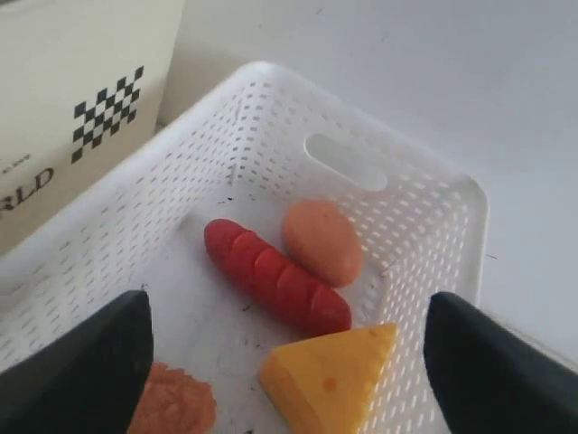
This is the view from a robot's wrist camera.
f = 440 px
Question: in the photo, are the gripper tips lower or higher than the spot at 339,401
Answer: Higher

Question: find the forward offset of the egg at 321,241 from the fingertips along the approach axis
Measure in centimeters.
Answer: 13.6cm

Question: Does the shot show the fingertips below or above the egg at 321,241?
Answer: Below

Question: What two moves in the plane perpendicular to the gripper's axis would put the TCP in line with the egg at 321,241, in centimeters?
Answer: Right 2.1cm, down 4.2cm

